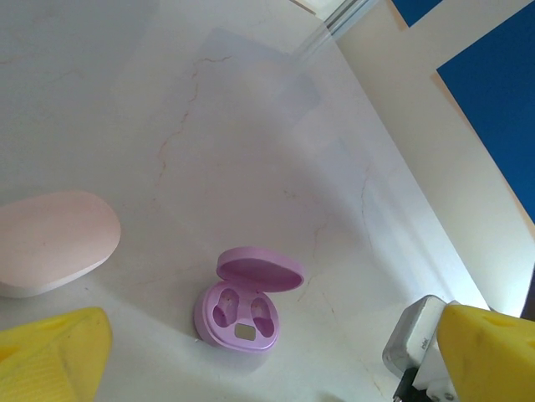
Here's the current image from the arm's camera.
From the end effector fingertips to the light purple oval charging case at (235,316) it is 11.5 cm.
Depth-wise, along the approach, the lid lies in front of the fingers by 9.0 cm.
With respect to the gripper tips, the lateral displacement of the lid is 0.7 cm left.
